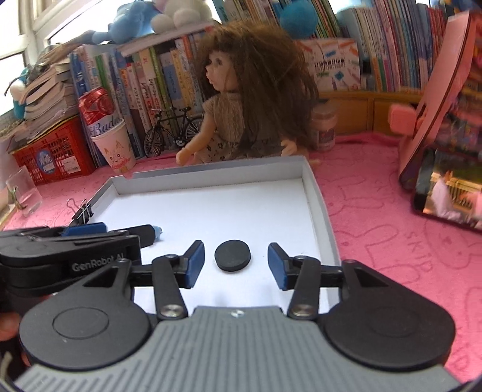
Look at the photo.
Give me the depth of the red can.
13.4 in

is the black round disc thinner than 3 in across
Return a boolean.
true

How long would a straight line from the red can at [97, 112] to the cat-printed paper cup at [116, 150] be?
3.5 in

